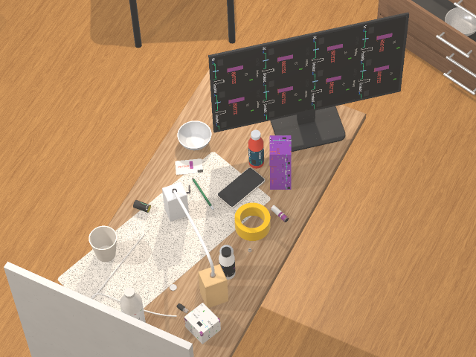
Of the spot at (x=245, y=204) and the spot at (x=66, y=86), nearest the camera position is the spot at (x=245, y=204).
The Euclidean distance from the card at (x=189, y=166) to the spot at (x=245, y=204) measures 0.8 feet.
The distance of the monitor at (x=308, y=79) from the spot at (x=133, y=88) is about 4.7 feet.
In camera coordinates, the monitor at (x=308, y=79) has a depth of 14.7 feet.
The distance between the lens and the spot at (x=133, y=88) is 18.9 feet.
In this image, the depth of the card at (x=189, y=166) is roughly 15.2 feet.
